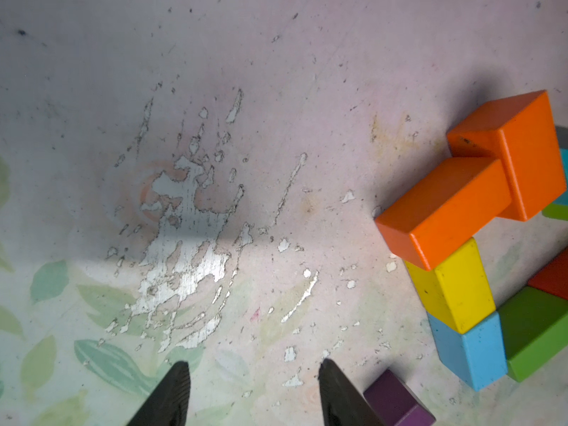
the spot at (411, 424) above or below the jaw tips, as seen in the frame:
below
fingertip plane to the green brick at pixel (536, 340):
5.5 centimetres
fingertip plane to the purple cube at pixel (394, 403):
3.5 centimetres
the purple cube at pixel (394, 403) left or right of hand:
right
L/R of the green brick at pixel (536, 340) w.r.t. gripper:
right
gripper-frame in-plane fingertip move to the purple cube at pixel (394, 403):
10.0 centimetres to the right and 9.8 centimetres down
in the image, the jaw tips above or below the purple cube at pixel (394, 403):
above
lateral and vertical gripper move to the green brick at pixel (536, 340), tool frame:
20.4 centimetres to the right and 6.2 centimetres down
